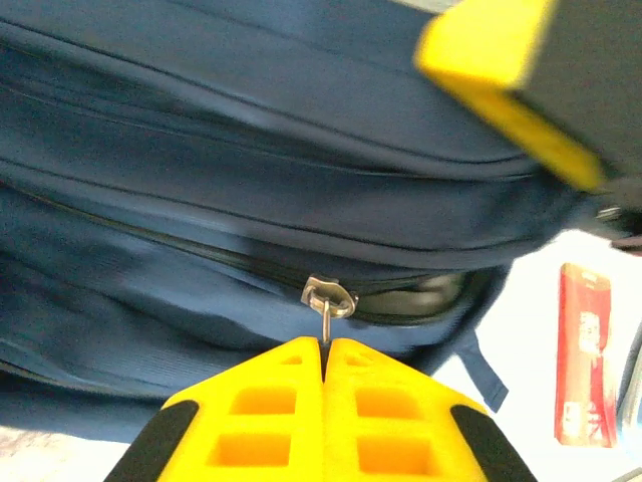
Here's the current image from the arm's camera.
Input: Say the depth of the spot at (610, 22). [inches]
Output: approx. 3.5 in
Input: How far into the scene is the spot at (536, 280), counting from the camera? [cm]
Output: approx. 35.6 cm
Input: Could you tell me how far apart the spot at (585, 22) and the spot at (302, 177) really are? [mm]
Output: approx. 78 mm
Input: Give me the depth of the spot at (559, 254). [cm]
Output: approx. 37.6 cm
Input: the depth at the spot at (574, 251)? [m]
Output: approx. 0.389 m
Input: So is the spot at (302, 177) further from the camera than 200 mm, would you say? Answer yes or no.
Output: no
